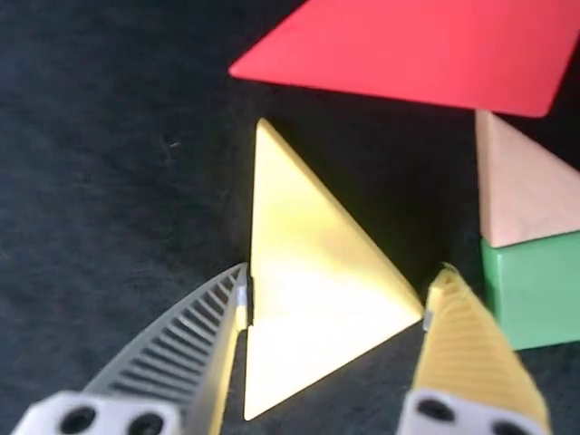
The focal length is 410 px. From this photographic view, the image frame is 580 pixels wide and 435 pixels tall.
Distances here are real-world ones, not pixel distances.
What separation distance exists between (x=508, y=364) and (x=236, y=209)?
80mm

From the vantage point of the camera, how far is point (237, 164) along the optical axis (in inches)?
4.71

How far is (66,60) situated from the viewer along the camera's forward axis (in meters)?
0.11

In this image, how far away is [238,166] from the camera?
0.12 metres

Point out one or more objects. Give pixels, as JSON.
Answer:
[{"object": "red triangle", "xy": [425, 45]}]

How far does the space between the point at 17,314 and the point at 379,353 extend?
12.5 centimetres

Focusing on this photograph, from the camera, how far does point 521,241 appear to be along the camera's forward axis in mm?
110

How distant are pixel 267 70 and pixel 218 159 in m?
0.03

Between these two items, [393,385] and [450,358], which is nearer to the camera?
[450,358]

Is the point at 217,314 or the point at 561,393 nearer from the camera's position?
the point at 217,314

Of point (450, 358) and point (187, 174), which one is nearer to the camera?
point (450, 358)

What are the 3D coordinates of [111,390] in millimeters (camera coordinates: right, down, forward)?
(-33, 35, 80)

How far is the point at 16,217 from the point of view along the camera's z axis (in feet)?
0.41

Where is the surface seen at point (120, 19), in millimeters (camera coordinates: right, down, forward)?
(-40, -48, 103)

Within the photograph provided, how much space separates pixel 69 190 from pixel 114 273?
30 millimetres

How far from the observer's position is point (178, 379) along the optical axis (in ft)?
0.28

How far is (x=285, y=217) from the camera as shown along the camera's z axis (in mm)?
114

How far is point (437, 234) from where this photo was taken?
4.94 inches
